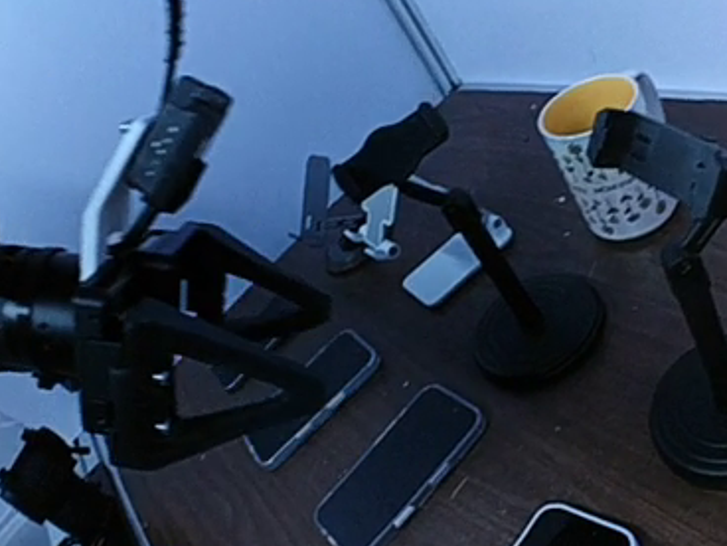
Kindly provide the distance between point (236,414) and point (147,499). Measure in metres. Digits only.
0.501
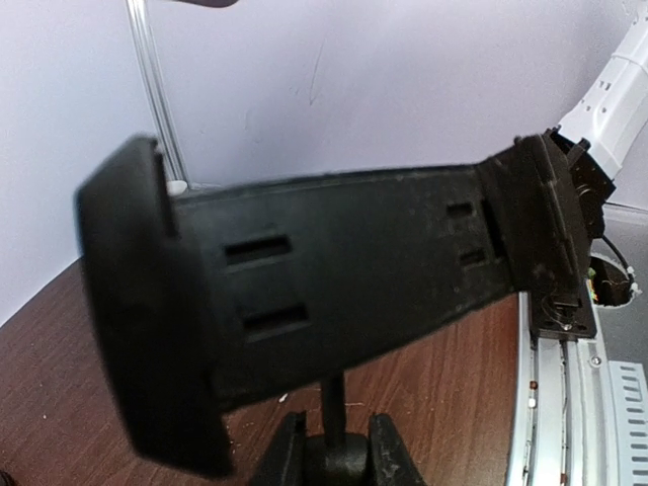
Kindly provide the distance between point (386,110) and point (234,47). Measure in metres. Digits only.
0.315
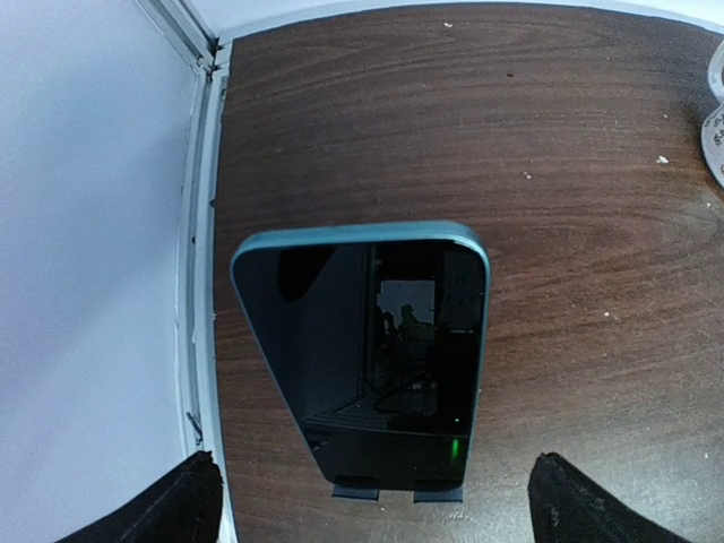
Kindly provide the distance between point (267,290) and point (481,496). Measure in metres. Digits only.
0.206
